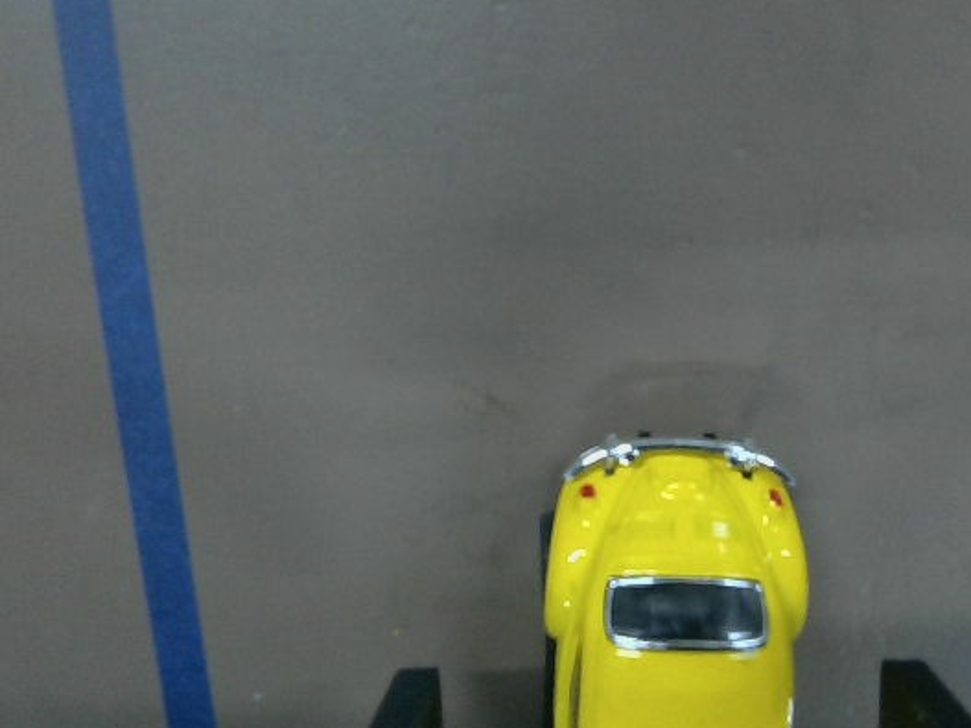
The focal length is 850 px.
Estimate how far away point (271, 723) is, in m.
0.18
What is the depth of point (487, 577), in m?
0.17
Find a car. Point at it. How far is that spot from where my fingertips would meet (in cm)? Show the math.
Where the fingertips would meet: pixel (658, 700), depth ≈ 16.0 cm
Car: pixel (680, 655), depth ≈ 13.2 cm
Ahead = object depth − fingertip depth = 13.2 − 16.0 = -2.8 cm
Right of the fingertips ≈ 0.2 cm
Down from the fingertips ≈ -1.7 cm
Total distance = √(ahead² + right² + down²) = √((-2.8)² + 0.2² + (-1.7)²) = 3.3 cm
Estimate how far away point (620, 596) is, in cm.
13.5
